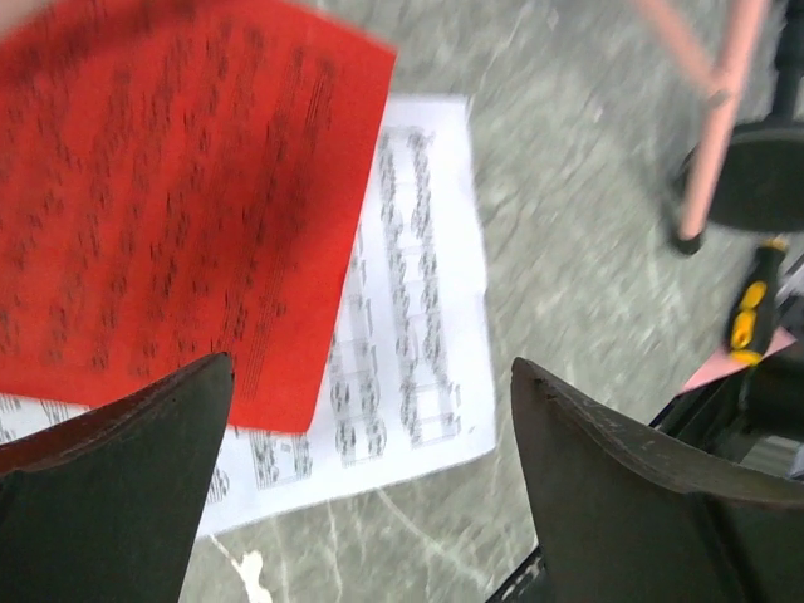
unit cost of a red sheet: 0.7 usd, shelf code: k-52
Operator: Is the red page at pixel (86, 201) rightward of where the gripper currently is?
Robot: No
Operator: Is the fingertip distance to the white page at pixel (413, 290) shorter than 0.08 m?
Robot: No
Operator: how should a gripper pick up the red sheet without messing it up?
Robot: pinch it gently by one edge and lift slowly so it doesn't crease or tear.
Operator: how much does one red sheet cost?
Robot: one red sheet costs 0.7 usd.
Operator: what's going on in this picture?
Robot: a red sheet lies over a white sheet with rows of dark marks on a grey marbled surface, with dark gripper fingers in front and a black and yellow handled tool off to the right.
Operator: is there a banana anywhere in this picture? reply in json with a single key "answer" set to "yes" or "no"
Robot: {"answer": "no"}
